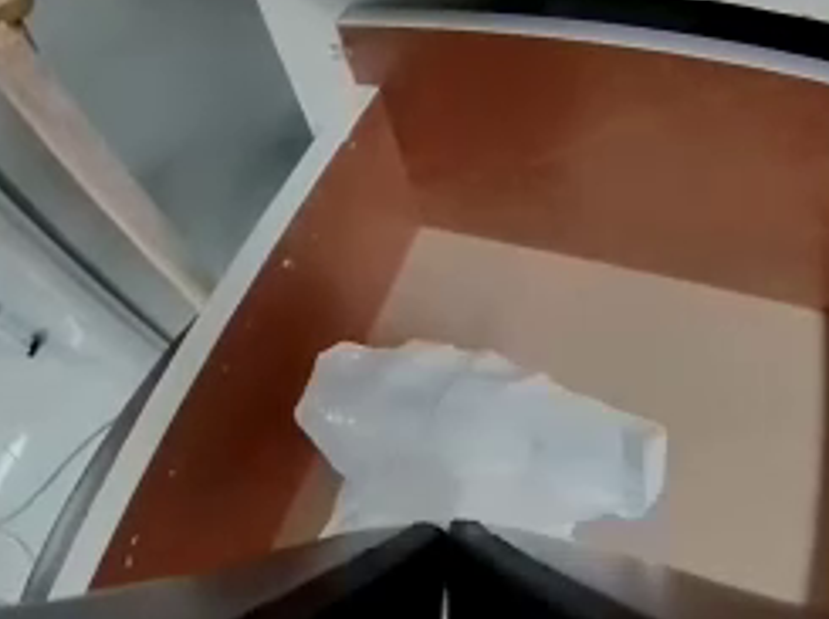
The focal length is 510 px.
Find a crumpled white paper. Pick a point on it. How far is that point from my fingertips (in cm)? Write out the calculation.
Where the fingertips would meet: pixel (414, 516), depth ≈ 10.7 cm
Crumpled white paper: pixel (478, 431), depth ≈ 12.6 cm
Forward = object depth − fingertip depth = 12.6 − 10.7 = 1.9 cm
Right of the fingertips ≈ 1.5 cm
Down from the fingertips ≈ -1.4 cm
Distance = √(forward² + right² + down²) = √(1.9² + 1.5² + (-1.4)²) = 2.8 cm
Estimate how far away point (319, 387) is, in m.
0.138
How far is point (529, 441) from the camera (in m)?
0.125
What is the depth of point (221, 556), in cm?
17.3
